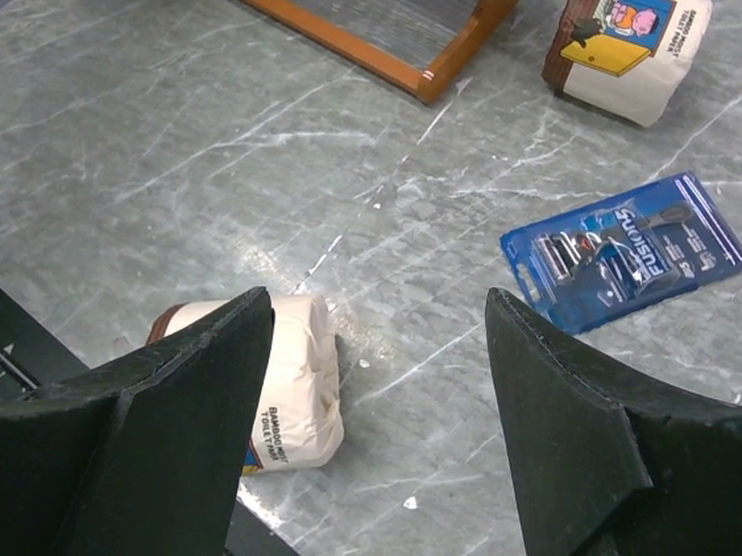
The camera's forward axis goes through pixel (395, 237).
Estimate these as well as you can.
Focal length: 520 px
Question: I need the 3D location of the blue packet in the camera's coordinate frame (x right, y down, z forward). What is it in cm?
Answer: (21.4, 0.5, 42.6)

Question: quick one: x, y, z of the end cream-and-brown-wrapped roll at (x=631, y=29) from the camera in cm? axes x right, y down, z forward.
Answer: (19.7, -17.2, 42.6)

